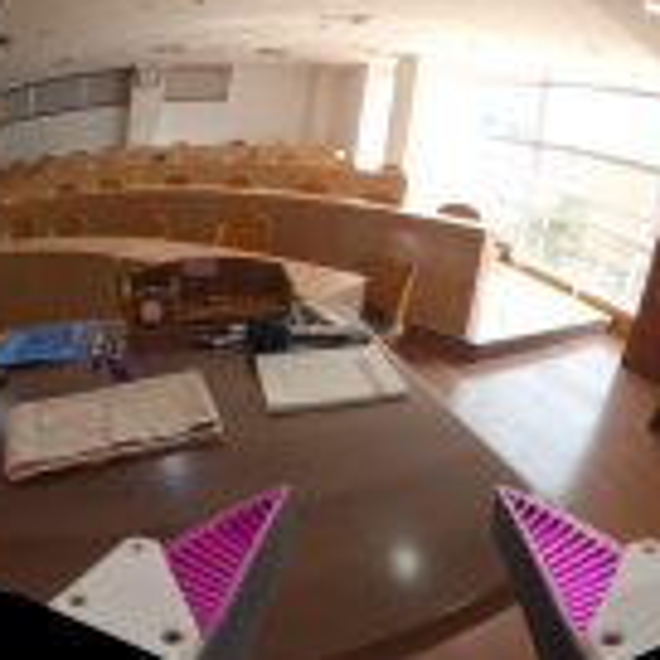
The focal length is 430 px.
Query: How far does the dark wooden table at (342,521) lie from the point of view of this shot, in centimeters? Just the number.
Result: 49.1
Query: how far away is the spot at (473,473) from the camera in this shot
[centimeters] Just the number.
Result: 57.2
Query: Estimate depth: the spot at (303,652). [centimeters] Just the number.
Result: 32.5
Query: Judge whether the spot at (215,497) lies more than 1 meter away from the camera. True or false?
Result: false
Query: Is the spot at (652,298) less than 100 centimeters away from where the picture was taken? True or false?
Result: false
